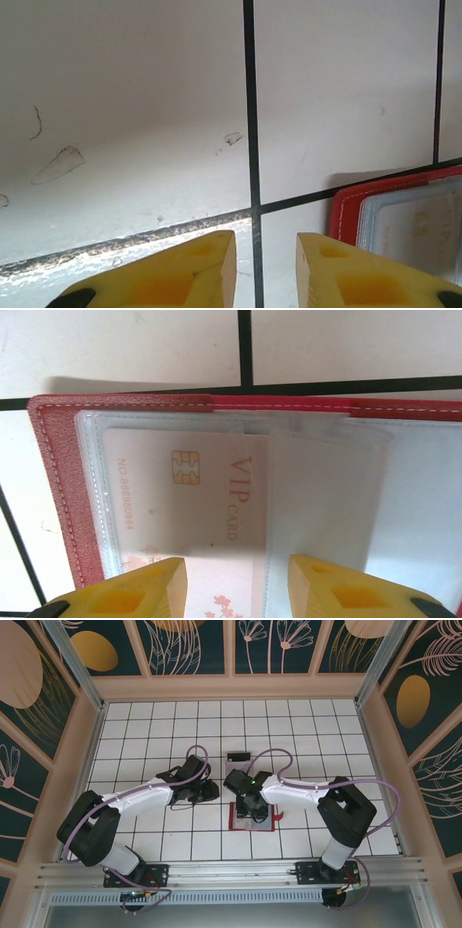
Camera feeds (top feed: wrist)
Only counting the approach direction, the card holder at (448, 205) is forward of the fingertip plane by 0.078 m.
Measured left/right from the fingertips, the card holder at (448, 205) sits 0.089 m right.
